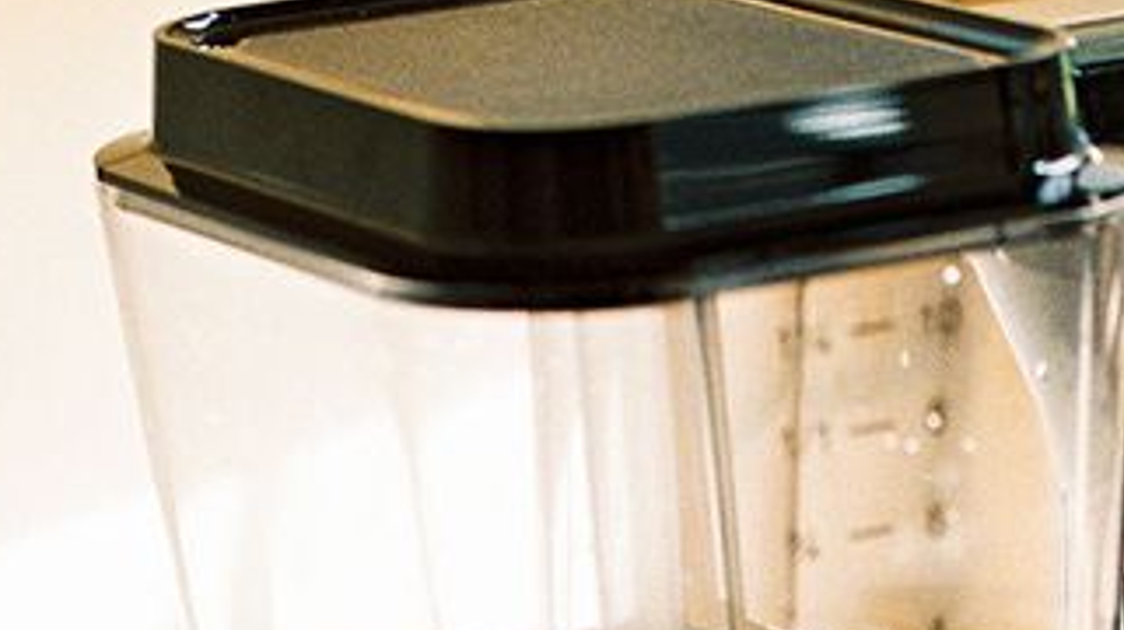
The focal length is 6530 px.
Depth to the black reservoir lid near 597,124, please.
Approximately 91.7 cm.

